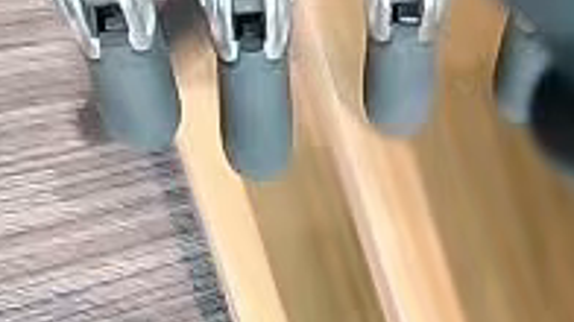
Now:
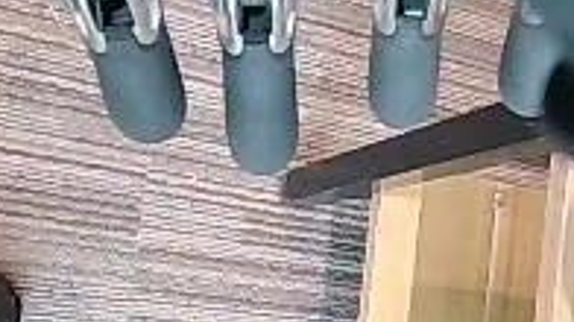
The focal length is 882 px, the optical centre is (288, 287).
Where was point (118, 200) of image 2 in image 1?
out of view
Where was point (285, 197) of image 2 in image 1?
[89, 137]
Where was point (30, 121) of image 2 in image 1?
out of view
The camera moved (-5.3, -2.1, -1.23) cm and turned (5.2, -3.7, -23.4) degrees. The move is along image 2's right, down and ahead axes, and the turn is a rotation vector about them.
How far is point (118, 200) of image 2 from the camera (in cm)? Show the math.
Same point in image 1: out of view, so can't triangulate
Depth ≈ 56.9 cm
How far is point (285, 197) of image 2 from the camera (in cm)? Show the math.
Same point in image 1: (89, 137)
Lens distortion: small
Without the rotation = (89, 137) rotated by (-5.2, 3.7, 23.4) degrees = (207, 164)
Parallax in x = 207 − 285 = -78 px
Pixels from centre = 207 − 288 = -81 px
Depth = (focal length × move right − pixels from centre × move ahead) ÷ parallax = (882 × (-5.3) − (-81) × (-1.23)) ÷ (-78) = (-4674.6 − 99.63) ÷ (-78) = -4774.23 ÷ (-78) = 61.2 cm
